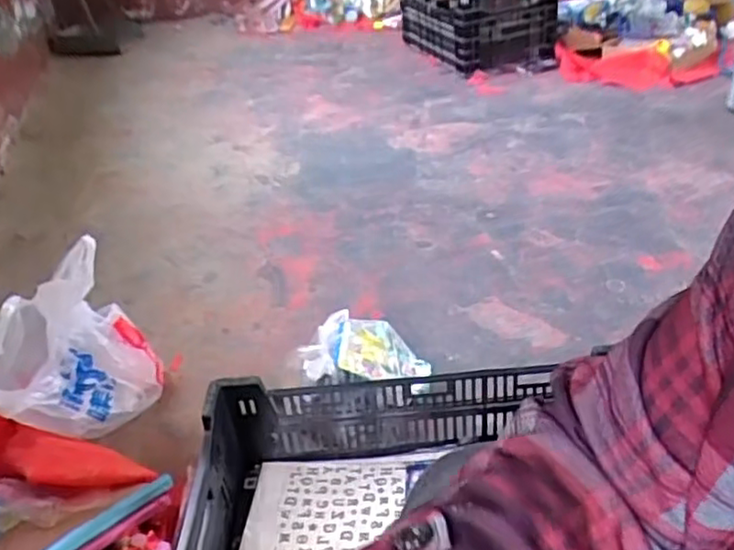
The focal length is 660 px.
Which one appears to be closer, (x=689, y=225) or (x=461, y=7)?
(x=689, y=225)

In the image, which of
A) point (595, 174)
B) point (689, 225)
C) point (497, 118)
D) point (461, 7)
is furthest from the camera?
point (461, 7)

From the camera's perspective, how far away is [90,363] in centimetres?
112.4

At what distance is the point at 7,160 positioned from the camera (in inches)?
94.64

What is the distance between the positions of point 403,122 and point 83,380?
1370 mm

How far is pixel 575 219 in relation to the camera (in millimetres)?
1563

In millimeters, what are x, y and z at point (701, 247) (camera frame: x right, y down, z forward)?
(746, -60, 1441)

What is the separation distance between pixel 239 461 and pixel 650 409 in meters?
0.785

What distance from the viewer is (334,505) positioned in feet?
3.038

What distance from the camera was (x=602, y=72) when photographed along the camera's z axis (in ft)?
7.290

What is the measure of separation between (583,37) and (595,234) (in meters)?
1.138

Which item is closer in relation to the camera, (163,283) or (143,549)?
(143,549)

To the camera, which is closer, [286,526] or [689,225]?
[286,526]

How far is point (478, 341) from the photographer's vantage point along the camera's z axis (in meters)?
1.233

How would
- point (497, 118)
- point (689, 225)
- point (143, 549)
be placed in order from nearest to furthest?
1. point (143, 549)
2. point (689, 225)
3. point (497, 118)

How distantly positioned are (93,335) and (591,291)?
3.061 feet

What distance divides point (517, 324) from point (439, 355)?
0.574 ft

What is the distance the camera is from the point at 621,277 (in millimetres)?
1364

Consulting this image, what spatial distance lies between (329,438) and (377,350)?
0.157 m

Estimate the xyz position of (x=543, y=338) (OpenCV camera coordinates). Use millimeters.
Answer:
(327, 118, 1212)

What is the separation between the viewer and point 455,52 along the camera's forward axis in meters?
2.347

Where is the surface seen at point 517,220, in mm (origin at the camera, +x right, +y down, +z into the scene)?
(357, -130, 1562)

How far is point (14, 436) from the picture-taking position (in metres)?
1.086
